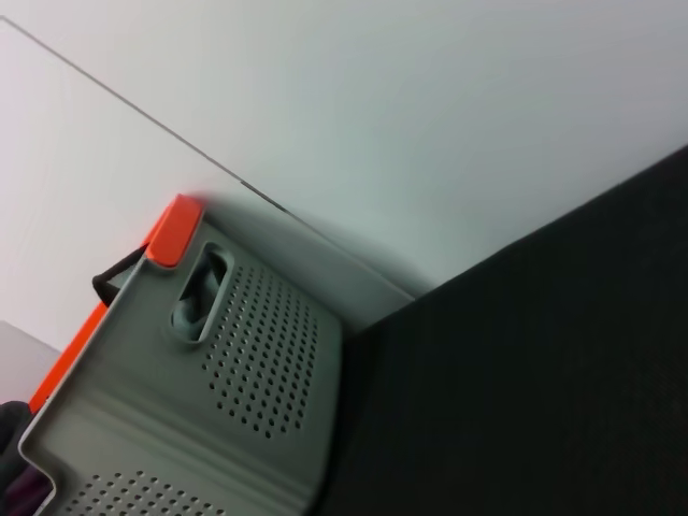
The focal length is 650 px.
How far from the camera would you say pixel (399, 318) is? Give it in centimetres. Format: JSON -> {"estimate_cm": 55}
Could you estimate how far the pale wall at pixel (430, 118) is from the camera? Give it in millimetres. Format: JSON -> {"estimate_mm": 450}
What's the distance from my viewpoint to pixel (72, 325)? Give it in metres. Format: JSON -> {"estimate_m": 0.75}
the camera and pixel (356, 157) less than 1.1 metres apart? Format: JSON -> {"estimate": true}
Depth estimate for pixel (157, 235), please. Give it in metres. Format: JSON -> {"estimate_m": 0.49}
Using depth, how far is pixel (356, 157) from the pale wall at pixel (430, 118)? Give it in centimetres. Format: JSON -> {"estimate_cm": 7}
